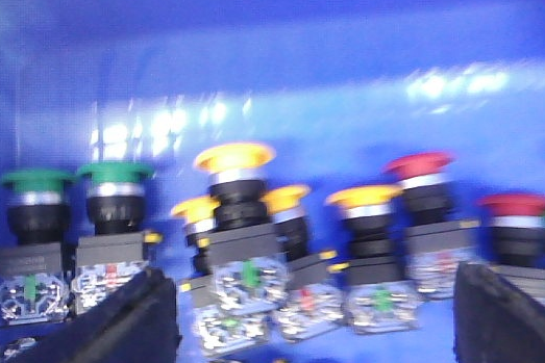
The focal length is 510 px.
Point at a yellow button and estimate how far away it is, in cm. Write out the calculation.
Pixel: (233, 155)
Endpoints: (193, 161), (273, 151)
Apparent size = √((273 − 193)² + (161 − 151)²) = 81 px
Physical size ≈ 3.9 cm
Distance = focal length × physical size ÷ apparent size = 510 × 3.9 ÷ 81 = 24.6 cm
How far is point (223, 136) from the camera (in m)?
0.303
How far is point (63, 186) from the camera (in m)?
0.267
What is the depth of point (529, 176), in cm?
29.9
